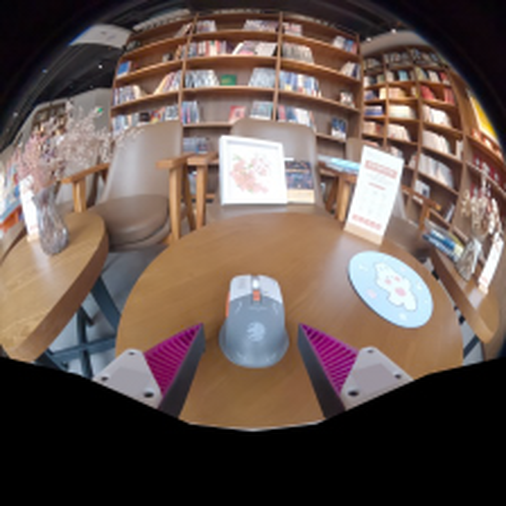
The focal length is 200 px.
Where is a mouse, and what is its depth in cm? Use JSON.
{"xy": [254, 333], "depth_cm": 16.9}
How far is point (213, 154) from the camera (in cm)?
73.0
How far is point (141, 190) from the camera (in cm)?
87.4
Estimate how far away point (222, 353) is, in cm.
18.3
